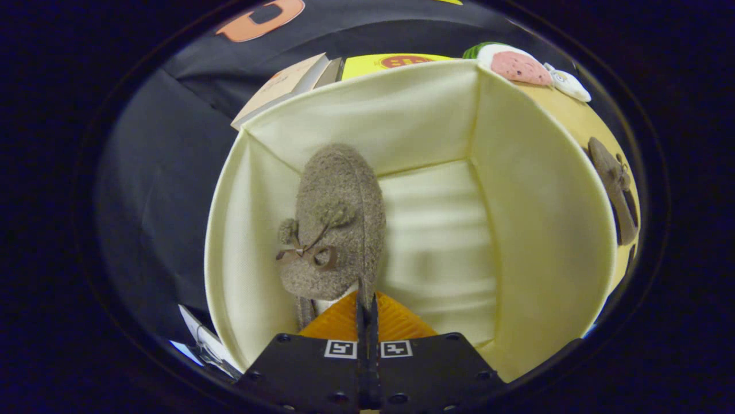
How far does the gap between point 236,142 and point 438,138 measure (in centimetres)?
18.9

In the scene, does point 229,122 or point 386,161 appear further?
point 229,122

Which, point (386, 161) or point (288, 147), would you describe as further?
point (386, 161)

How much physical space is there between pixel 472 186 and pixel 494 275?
12.4 cm

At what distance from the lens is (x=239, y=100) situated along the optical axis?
0.46 meters

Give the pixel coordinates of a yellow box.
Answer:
[390, 63]

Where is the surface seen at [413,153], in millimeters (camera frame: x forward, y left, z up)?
(190, -44, 70)

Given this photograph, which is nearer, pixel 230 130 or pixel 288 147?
pixel 288 147

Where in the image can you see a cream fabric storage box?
[534, 230]

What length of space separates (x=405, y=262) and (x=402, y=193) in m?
0.09

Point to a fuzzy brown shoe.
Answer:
(336, 224)

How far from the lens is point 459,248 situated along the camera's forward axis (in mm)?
183

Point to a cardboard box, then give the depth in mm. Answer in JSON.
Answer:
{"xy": [287, 86], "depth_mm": 227}

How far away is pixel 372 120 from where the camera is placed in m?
0.13

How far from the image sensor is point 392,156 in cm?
19.1

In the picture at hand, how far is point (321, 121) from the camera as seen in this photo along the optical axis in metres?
0.13

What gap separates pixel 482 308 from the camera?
0.492ft

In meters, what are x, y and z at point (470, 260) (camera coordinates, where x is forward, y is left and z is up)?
(0.175, -0.106, -0.063)

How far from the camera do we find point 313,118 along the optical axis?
0.397 feet

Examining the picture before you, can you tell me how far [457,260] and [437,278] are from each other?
0.03m

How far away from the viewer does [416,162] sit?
0.683 ft
